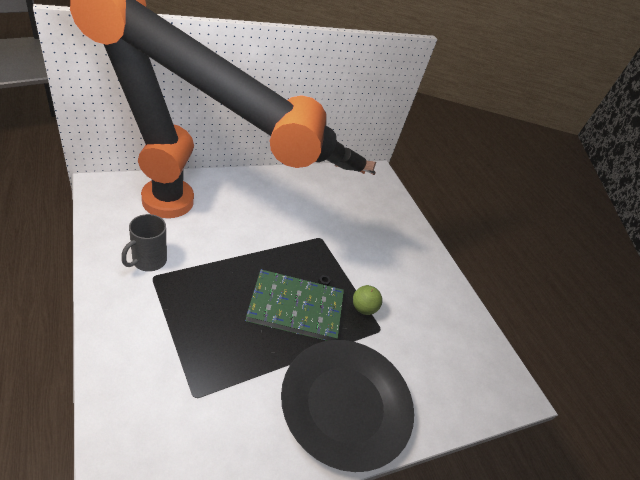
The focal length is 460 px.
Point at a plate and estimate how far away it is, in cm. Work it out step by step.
Pixel: (347, 406)
Edges: (282, 406), (413, 406)
Size in the image = 413 − 282 = 131 px
Actual size ≈ 26.5 cm
Depth = focal length × actual size / size in the image = 460 × 26.5 / 131 = 93.1 cm
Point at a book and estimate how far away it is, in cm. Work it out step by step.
Pixel: (296, 306)
Edges: (253, 295), (339, 316)
Size in the image = √((339 − 253)² + (316 − 295)²) = 89 px
Actual size ≈ 20.0 cm
Depth = focal length × actual size / size in the image = 460 × 20.0 / 89 = 103.4 cm
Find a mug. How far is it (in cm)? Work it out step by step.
Pixel: (146, 248)
Edges: (144, 214), (144, 270)
Size in the image = 270 − 214 = 56 px
Actual size ≈ 12.5 cm
Depth = focal length × actual size / size in the image = 460 × 12.5 / 56 = 102.7 cm
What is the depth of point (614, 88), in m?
3.687
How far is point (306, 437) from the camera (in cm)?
85.0
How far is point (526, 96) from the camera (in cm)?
387.1
